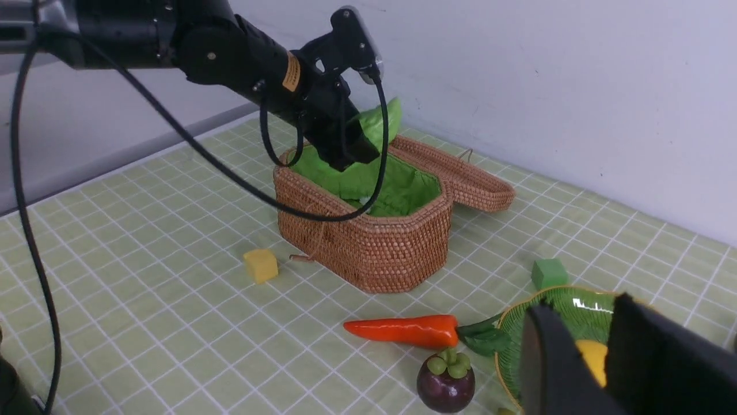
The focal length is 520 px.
- For this image, determine the depth of the spot at pixel x=671, y=282. (in meters)
- The camera's distance to the spot at pixel x=671, y=282 comes out to 0.756 metres.
- distance from the spot at pixel x=671, y=282 to the spot at pixel x=23, y=301? (in meters)
- The vector from the spot at pixel x=671, y=282 to the spot at pixel x=23, y=301 has a length of 0.914 metres.
- checking depth order, the spot at pixel x=250, y=309 or the spot at pixel x=96, y=38 nearer the camera?
- Of the spot at pixel x=250, y=309 and the spot at pixel x=96, y=38, nearest the camera position is the spot at pixel x=96, y=38.
- Need to know the nearer one: the spot at pixel x=372, y=394 or the spot at pixel x=519, y=243.
- Between the spot at pixel x=372, y=394 and the spot at pixel x=519, y=243, the one that comes first in depth is the spot at pixel x=372, y=394.
- need distance the spot at pixel x=702, y=67 to the spot at pixel x=250, y=309
(in meters)
- The direct distance between the spot at pixel x=702, y=67 and the spot at pixel x=250, y=309 works out to 0.698 metres.
- Measure the spot at pixel x=96, y=38 to the spot at pixel x=372, y=394, straight line. (in meters)
- The spot at pixel x=96, y=38 and the spot at pixel x=372, y=394 sit about 0.447 metres from each other.
